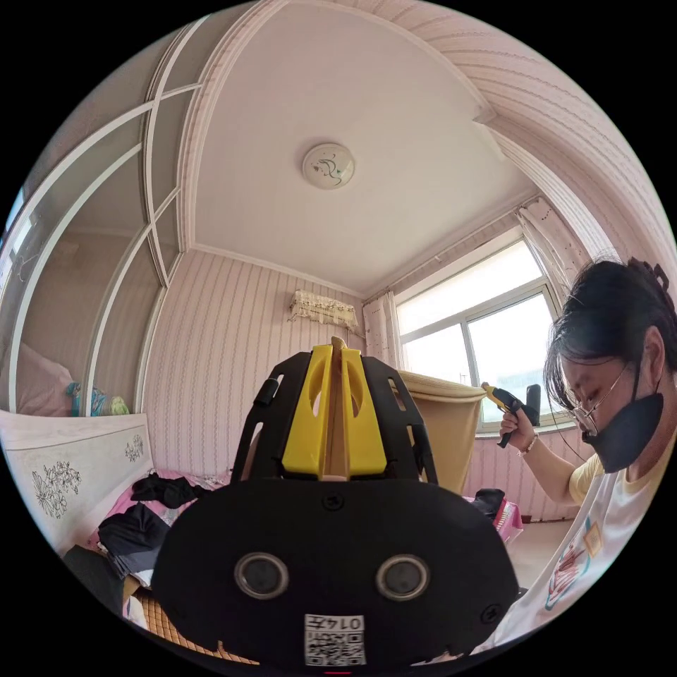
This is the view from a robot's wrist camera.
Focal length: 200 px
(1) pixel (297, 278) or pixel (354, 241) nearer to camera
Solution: pixel (354, 241)
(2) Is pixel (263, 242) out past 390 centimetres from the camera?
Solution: no
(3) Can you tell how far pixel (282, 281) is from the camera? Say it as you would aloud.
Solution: two hundred eighty-four centimetres
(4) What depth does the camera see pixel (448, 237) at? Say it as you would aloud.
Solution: two hundred nineteen centimetres
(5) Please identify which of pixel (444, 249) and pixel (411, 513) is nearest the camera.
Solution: pixel (411, 513)
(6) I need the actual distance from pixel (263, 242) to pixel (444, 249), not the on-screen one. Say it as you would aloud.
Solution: two hundred forty-five centimetres
